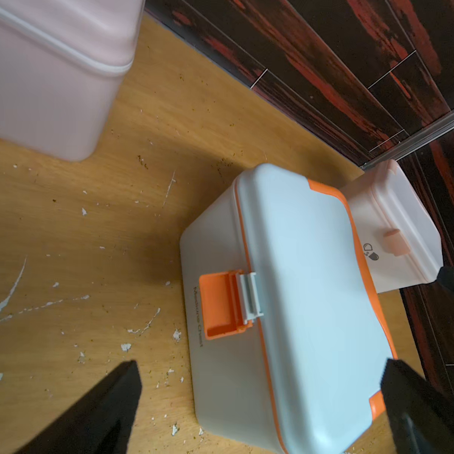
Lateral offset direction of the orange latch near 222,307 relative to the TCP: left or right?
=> left
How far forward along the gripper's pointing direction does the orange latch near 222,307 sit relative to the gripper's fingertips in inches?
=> ~3.6 inches
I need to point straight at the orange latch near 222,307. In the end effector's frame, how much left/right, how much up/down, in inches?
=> 1.0 inches left, 2.1 inches down
